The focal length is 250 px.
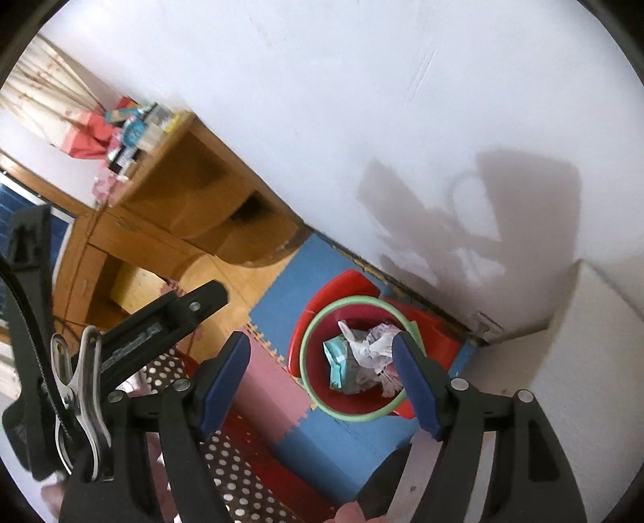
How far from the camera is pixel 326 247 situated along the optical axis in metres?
1.101

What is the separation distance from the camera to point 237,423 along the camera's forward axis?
2.775 feet

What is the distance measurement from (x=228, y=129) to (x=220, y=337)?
1.055 meters

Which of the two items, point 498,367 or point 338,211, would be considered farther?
point 338,211

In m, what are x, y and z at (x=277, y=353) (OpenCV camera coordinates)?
(-0.204, 0.365, 1.041)

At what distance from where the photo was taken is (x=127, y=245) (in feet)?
3.594

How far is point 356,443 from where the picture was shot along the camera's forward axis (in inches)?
30.29

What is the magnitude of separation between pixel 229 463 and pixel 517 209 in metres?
0.962

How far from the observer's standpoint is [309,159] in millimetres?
393

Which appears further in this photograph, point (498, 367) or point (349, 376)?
point (349, 376)

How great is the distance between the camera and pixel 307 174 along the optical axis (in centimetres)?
47.0

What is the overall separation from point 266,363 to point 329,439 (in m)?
0.442

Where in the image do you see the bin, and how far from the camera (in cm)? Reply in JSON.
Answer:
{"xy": [350, 404], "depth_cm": 46.7}

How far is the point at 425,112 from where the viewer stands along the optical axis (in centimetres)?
14.9

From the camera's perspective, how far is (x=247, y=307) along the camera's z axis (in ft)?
3.929

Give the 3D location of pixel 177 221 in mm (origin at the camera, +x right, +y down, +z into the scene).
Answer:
(-661, -218, 978)

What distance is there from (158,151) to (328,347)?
678mm
